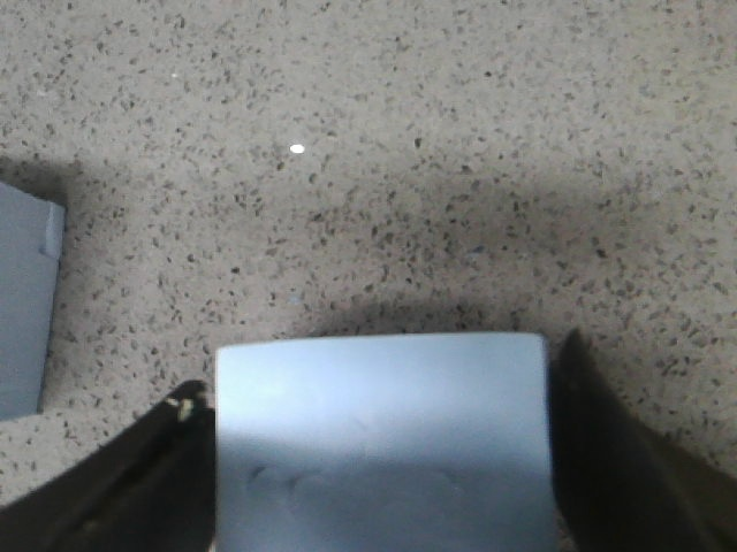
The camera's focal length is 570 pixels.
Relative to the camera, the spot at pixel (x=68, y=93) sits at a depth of 17.9 cm.
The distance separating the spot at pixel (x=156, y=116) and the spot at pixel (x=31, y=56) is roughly 4.7 cm.
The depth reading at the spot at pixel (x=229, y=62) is 17.7 cm.
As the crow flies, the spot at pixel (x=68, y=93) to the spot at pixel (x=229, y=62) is 5.2 cm.
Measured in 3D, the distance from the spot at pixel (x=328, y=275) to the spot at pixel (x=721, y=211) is 11.1 cm.
